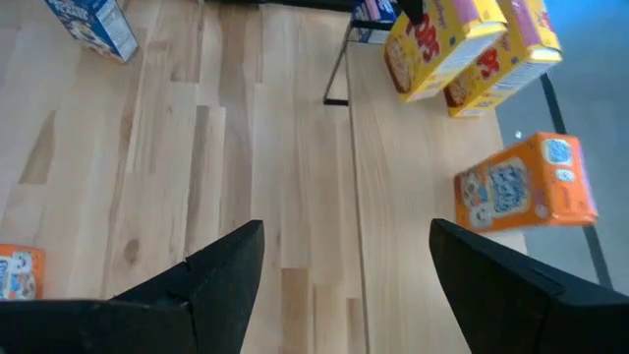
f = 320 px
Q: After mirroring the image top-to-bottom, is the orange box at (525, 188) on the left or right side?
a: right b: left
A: a: right
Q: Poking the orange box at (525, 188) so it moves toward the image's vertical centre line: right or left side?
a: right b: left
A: a: right
